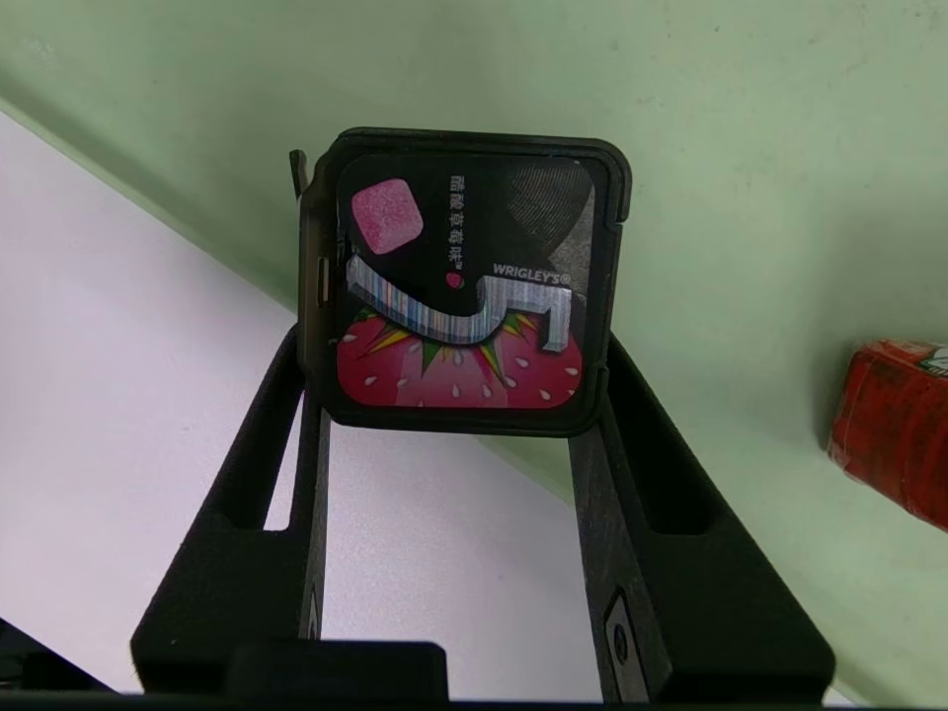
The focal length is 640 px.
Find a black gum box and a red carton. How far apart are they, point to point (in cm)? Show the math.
Black gum box: at (462, 223), depth ≈ 9.1 cm
Red carton: at (922, 426), depth ≈ 13.3 cm
Gap across the image ≈ 10.7 cm
Depth gap = 13.3 − 9.1 = 4.2 cm
Distance = √(gap across the image² + depth gap²) = √(10.7² + 4.2²) = 11.5 cm
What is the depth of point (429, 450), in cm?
18.0
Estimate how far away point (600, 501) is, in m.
0.099
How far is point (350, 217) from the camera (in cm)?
9.1
